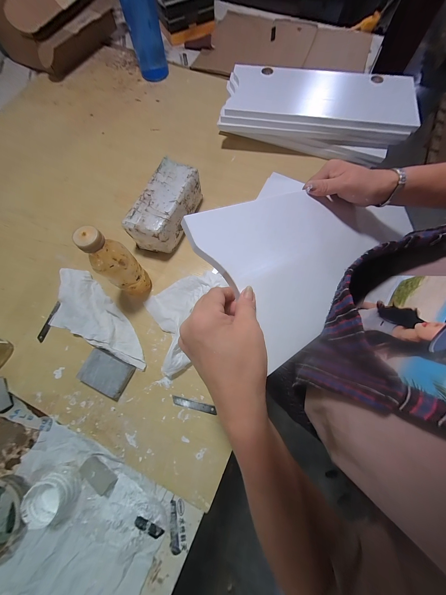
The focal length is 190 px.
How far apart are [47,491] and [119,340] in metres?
0.30

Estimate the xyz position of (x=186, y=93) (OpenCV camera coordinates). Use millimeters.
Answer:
(-135, -763, 717)

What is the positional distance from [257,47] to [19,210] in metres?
1.23

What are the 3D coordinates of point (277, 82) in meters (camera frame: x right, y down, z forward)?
(0.164, -0.651, 0.580)

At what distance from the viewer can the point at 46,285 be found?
1.643 ft

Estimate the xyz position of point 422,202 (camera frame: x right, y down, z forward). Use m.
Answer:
(0.302, -0.143, 0.290)

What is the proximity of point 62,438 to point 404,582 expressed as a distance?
21.70 inches

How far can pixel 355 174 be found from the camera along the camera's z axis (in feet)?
0.87

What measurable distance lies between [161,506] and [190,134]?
987 millimetres

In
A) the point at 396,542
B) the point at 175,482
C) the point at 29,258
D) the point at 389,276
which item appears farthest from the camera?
the point at 29,258

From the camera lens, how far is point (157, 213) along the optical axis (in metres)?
0.43

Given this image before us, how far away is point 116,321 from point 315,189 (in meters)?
0.48

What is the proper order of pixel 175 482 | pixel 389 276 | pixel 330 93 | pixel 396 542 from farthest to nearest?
pixel 330 93 > pixel 175 482 > pixel 389 276 > pixel 396 542

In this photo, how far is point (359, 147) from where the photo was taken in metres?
0.56

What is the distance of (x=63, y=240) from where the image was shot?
53.4cm

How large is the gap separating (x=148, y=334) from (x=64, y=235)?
15.23 inches

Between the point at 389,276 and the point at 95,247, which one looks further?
the point at 95,247

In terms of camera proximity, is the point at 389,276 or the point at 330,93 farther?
the point at 330,93

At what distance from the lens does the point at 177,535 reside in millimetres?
360

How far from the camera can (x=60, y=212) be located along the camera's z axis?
564 mm

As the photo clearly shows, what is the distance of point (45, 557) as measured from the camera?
349 mm

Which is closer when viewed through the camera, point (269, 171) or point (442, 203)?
point (442, 203)

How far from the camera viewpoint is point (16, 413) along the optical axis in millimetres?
422
